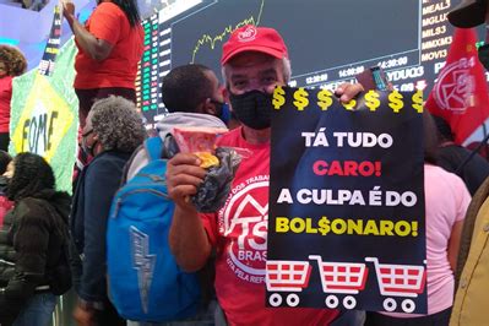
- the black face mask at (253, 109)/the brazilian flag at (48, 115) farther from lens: brazilian flag
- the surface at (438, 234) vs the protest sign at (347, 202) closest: protest sign at (347, 202)
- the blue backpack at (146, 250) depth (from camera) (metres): 2.70
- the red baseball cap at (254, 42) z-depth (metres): 2.47
